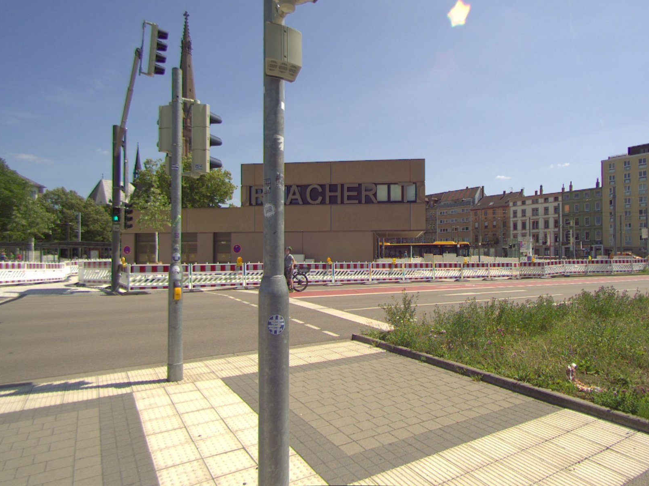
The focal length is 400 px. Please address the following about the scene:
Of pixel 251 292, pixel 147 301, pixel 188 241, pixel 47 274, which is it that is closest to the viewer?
pixel 147 301

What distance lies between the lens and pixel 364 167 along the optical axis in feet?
89.3

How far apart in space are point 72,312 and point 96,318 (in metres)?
1.29

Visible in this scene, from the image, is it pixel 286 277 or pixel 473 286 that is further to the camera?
pixel 473 286

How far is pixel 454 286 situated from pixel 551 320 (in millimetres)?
9208

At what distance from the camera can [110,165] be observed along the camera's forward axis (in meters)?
15.9

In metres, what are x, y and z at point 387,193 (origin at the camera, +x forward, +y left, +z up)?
(27.21, -4.37, 3.29)

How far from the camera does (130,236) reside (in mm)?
30158

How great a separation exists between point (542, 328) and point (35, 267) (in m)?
23.6

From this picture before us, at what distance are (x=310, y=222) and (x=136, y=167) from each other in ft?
204

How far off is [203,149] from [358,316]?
17.8 feet

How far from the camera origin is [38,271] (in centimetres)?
2175

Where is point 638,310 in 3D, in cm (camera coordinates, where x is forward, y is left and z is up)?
(825, -685, -141)

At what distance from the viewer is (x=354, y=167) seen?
27352 mm

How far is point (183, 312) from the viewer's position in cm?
947

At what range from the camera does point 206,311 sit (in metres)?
9.50

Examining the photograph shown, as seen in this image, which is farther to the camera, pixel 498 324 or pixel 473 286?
pixel 473 286

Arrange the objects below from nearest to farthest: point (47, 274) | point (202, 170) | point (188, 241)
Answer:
point (202, 170) → point (47, 274) → point (188, 241)

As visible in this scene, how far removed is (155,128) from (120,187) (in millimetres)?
12338

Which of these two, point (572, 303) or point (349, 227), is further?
point (349, 227)

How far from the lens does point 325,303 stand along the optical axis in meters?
10.8

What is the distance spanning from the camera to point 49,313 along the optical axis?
9.19m

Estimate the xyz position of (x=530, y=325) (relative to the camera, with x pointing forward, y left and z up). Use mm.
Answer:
(6622, -3545, -1369)
